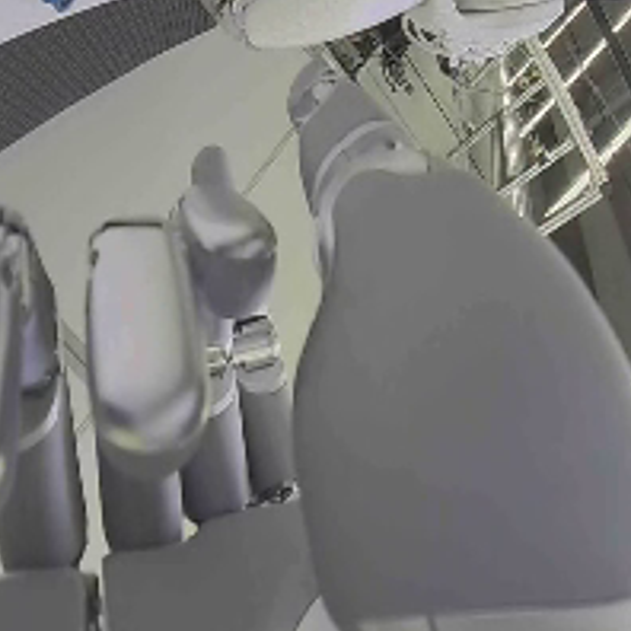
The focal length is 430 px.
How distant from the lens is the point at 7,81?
23.3 centimetres

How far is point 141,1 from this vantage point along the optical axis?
31.7 cm

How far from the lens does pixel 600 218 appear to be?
2.219 meters

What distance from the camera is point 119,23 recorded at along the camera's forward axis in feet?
1.041
